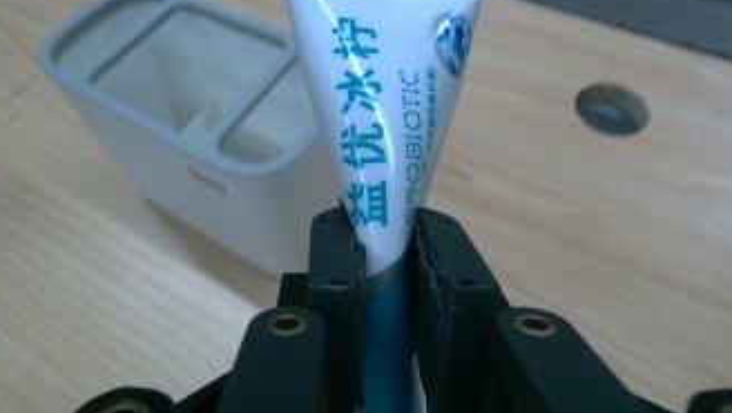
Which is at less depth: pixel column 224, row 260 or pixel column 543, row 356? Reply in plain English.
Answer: I'd say pixel column 543, row 356.
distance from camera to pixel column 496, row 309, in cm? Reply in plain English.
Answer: The depth is 7.7 centimetres.
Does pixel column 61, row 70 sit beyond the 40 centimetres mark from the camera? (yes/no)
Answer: no
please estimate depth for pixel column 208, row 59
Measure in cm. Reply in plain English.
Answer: I'd say 26.0 centimetres.
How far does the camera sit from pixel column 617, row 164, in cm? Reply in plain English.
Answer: 32.4 centimetres from the camera.
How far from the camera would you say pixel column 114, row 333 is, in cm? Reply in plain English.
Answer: Maybe 26.6 centimetres.
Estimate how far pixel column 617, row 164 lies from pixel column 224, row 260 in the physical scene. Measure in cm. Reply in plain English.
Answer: Somewhere around 25.8 centimetres.
